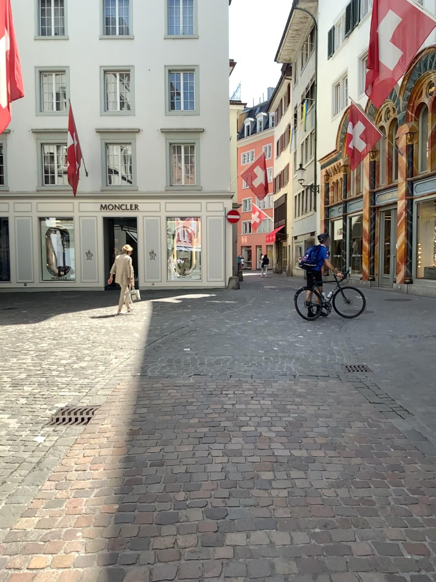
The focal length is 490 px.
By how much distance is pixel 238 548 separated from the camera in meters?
2.32

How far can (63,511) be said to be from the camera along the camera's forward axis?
268cm

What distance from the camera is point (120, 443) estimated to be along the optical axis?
3621mm

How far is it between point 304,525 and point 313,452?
3.06ft

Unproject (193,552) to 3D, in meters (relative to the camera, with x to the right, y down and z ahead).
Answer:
(-0.12, 1.24, 2.30)

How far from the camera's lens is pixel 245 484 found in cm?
294

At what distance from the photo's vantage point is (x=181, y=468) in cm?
317

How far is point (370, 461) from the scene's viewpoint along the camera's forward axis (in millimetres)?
3283

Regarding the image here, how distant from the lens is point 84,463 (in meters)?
3.27

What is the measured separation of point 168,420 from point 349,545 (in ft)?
6.68

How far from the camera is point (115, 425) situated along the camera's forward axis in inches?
157

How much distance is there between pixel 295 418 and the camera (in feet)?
13.4

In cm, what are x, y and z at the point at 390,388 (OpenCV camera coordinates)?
(173, 100, 490)

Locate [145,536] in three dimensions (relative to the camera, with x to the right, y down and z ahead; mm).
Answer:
(-368, 1237, 2434)
